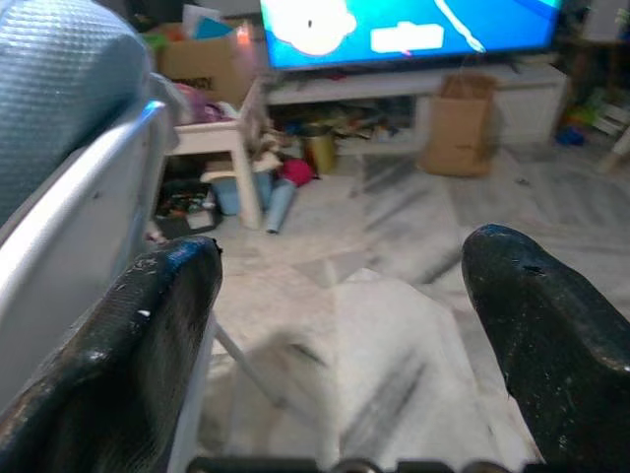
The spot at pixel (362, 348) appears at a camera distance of 40 in.
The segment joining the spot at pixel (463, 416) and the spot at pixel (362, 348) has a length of 11 in.
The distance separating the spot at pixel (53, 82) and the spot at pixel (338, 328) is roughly 35 in.
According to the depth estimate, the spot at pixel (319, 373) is 39 in from the camera.
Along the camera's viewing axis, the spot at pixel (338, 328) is 42 in out.
